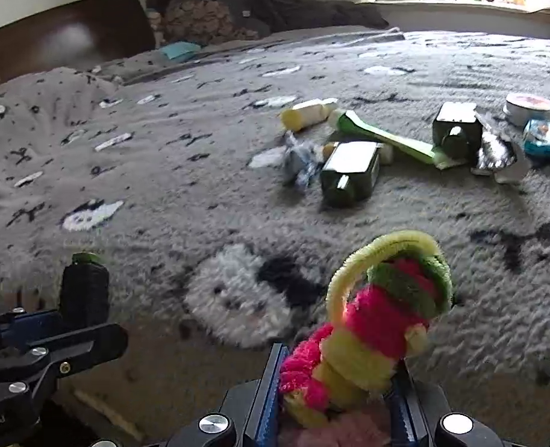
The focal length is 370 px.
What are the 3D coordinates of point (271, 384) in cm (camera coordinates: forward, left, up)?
(9.5, 0.2, -4.4)

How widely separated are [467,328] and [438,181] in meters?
0.151

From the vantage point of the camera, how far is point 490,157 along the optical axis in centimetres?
26.5

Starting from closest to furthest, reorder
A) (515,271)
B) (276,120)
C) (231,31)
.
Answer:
(515,271)
(276,120)
(231,31)

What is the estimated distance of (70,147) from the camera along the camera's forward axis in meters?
0.755

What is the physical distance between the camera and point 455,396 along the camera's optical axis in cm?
15.2

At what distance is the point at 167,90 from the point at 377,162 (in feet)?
2.656

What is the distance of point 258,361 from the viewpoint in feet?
0.654

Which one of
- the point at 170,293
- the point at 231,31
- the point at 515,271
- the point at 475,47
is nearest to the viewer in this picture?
the point at 515,271

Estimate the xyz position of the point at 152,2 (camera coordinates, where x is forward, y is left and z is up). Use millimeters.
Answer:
(1753, 730, 1255)

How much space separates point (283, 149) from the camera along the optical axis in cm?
40.4

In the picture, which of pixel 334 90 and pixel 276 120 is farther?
pixel 334 90

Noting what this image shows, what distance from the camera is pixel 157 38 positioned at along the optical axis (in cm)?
175.4

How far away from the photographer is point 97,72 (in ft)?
4.097

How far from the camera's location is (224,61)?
1.170 meters

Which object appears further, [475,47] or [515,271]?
[475,47]

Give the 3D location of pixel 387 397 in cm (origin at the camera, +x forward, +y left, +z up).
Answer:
(9.0, -3.0, -4.8)

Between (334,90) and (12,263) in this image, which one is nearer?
(12,263)

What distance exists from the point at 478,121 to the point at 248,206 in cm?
22.1

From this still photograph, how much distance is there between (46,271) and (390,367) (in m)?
0.356

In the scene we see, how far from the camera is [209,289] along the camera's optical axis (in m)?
0.239

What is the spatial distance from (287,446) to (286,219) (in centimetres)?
19.5

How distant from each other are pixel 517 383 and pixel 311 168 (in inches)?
9.87
